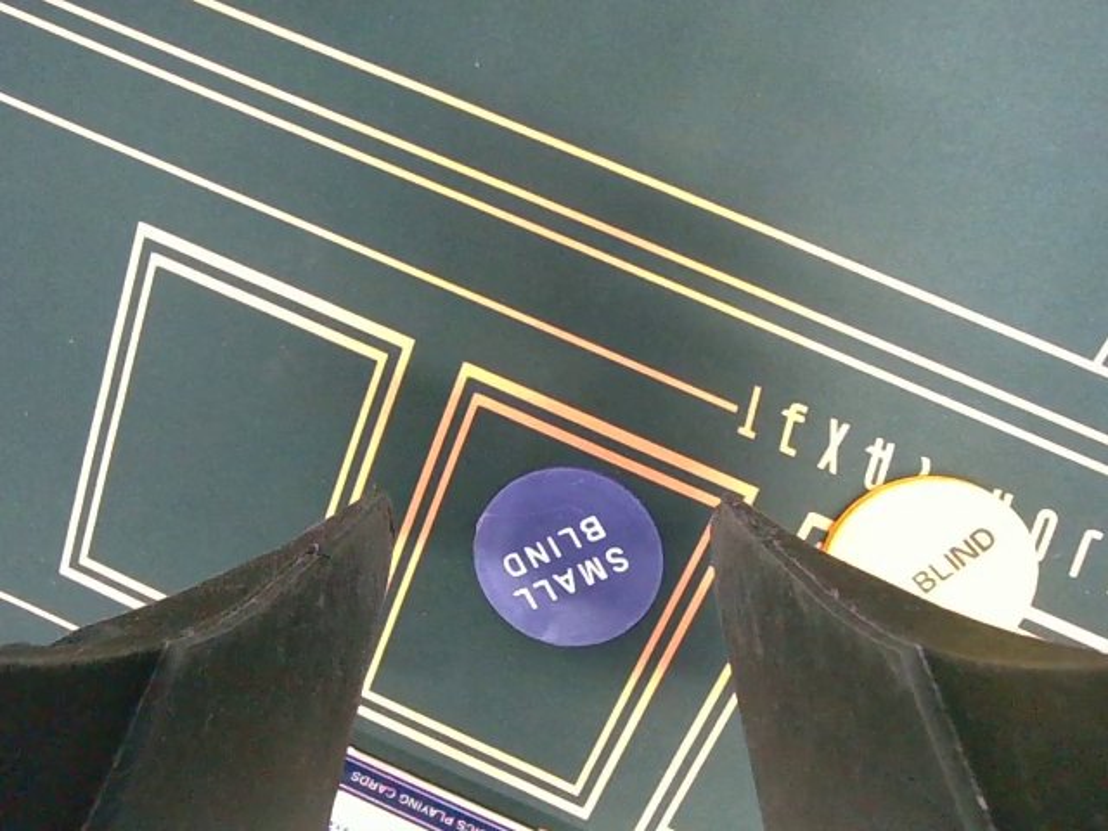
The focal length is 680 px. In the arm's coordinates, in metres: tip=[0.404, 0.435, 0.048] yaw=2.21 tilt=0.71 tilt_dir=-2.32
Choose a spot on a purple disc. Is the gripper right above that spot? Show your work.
Purple disc: at (566, 546)
Spot straight below the gripper: (560, 490)
Offset right in the image ≈ 0.002 m
Offset up in the image ≈ -0.014 m
Image right, in the arm's axes = (cos(yaw), sin(yaw)) = (cos(2.21), sin(2.21)) = (-0.597, 0.803)
Image up, in the arm's axes = (-sin(yaw), cos(yaw)) = (-0.803, -0.597)
Move = offset right * image right + offset up * image up = 0.002 * (-0.597, 0.803) + (-0.014) * (-0.803, -0.597) = (0.010, 0.010) m
Target = tip + move = (0.404, 0.435) + (0.010, 0.010) = (0.414, 0.445) m
Length of the move = sqrt(0.010^2 + 0.010^2) = 0.014 m
Lined up (within 0.02 m)? 0.014 < 0.02, so yes
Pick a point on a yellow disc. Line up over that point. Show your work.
Yellow disc: at (937, 537)
Spot straight below the gripper: (560, 490)
Offset right in the image ≈ 0.088 m
Offset up in the image ≈ -0.008 m
Image right, in the arm's axes = (cos(yaw), sin(yaw)) = (cos(2.21), sin(2.21)) = (-0.597, 0.803)
Image up, in the arm's axes = (-sin(yaw), cos(yaw)) = (-0.803, -0.597)
Move = offset right * image right + offset up * image up = 0.088 * (-0.597, 0.803) + (-0.008) * (-0.803, -0.597) = (-0.046, 0.075) m
Target = tip + move = (0.404, 0.435) + (-0.046, 0.075) = (0.358, 0.510) m
Length of the move = sqrt((-0.046)^2 + 0.075^2) = 0.088 m
Already lined up (within 0.02 m)? 0.088 >= 0.02, so no
